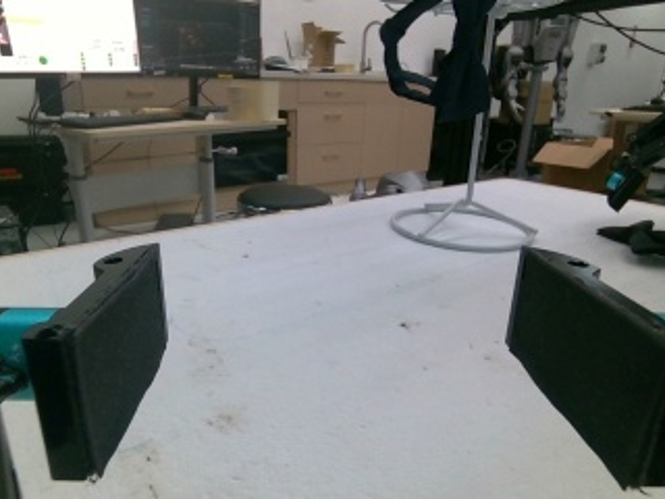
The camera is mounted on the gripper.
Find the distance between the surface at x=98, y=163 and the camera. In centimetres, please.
225.3 centimetres
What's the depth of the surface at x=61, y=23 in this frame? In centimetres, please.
138.0 centimetres
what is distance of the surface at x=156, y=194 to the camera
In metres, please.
1.917 metres
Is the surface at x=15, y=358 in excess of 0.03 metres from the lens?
Yes
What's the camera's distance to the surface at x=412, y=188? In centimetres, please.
253.0 centimetres
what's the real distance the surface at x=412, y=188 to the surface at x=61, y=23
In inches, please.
70.4 inches
